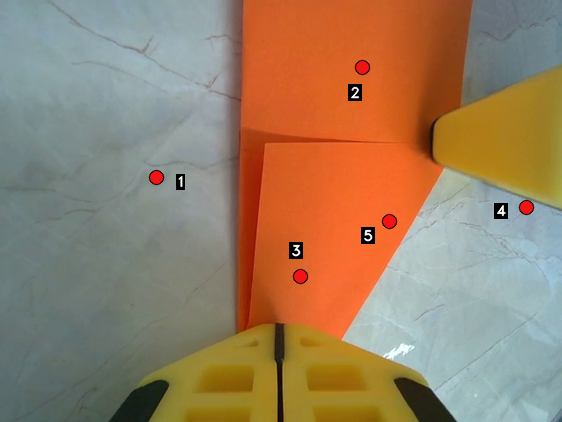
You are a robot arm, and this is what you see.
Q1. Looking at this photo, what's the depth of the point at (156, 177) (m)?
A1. The depth is 0.072 m.

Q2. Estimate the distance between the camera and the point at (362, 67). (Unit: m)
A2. Depth: 0.098 m.

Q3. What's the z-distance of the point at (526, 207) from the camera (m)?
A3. Depth: 0.171 m.

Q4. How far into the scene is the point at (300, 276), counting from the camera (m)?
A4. Its depth is about 0.095 m.

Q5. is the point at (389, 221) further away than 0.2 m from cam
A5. no

